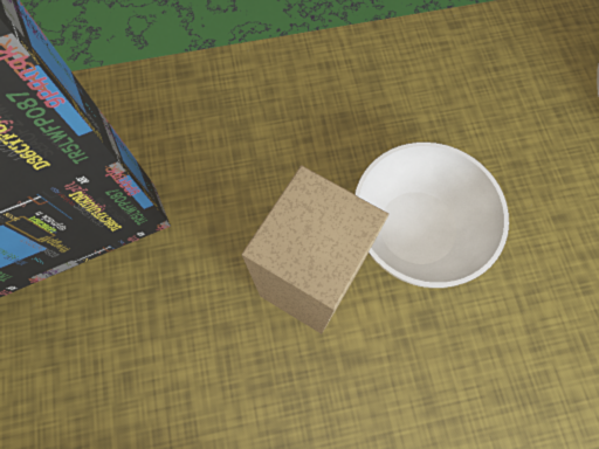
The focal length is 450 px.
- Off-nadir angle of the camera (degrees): 19
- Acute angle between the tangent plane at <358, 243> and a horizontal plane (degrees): 0
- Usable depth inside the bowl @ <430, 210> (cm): 4
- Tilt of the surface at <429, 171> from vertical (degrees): 37
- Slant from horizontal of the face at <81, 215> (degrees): 90
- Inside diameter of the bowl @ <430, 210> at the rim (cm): 11
